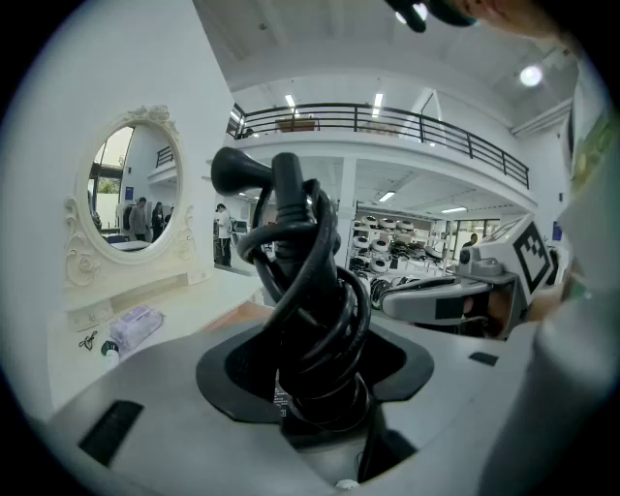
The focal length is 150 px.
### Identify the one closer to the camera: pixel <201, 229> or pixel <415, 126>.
Of the two, pixel <201, 229> and pixel <415, 126>, the one nearest the camera is pixel <201, 229>.

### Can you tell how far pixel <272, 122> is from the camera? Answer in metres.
The depth of pixel <272, 122> is 2.64 m.

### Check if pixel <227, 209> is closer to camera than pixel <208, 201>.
no

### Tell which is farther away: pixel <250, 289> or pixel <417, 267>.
Between pixel <250, 289> and pixel <417, 267>, the object deeper in the scene is pixel <417, 267>.

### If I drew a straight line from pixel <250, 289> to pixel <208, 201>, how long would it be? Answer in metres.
The actual distance between pixel <250, 289> and pixel <208, 201> is close to 0.63 m.

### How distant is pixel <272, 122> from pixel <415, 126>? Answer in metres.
The direct distance between pixel <415, 126> and pixel <272, 122> works out to 3.04 m.

